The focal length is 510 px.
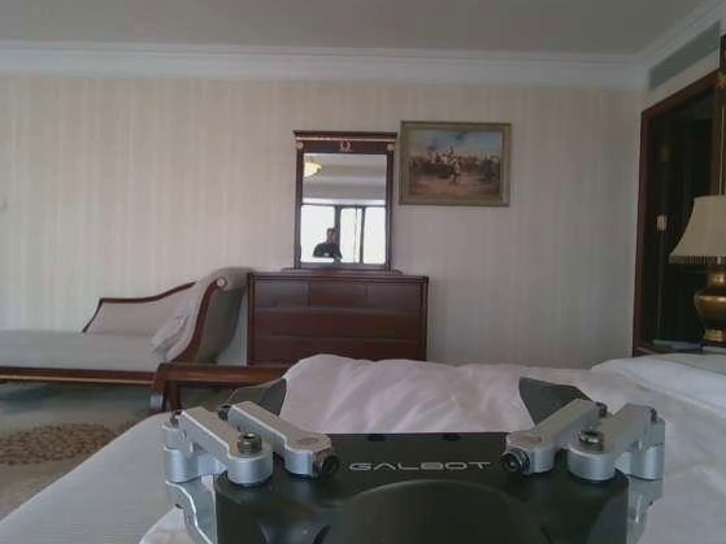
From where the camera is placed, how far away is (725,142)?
259.8 centimetres

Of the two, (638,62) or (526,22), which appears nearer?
(526,22)

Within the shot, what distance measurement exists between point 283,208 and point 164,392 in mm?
2016

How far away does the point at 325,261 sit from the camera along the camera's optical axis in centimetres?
355.8

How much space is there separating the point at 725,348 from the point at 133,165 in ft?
11.90

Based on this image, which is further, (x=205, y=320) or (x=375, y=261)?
(x=375, y=261)

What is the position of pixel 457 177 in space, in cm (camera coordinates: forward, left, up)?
(355.5, -66.0, 65.9)

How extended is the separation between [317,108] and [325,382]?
8.553 ft

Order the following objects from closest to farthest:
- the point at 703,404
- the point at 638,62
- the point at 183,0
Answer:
1. the point at 703,404
2. the point at 183,0
3. the point at 638,62

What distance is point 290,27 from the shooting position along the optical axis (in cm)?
321.2

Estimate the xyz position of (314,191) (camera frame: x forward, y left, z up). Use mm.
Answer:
(3541, 328, 553)

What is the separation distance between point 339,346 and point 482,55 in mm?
2203

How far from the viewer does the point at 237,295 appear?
3.15 m

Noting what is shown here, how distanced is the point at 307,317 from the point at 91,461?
191.6 cm

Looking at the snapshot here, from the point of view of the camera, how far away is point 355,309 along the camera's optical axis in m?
3.14

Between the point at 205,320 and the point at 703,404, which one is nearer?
the point at 703,404

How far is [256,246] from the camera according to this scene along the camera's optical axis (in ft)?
11.74

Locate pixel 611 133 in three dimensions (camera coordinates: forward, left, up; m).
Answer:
(3.536, -1.738, 0.974)

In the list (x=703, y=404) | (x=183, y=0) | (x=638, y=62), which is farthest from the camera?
(x=638, y=62)

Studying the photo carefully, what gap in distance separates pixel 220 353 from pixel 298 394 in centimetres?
229.3

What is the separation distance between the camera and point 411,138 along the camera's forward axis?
11.652 feet

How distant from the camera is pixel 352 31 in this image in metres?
3.25

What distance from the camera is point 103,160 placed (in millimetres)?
3572
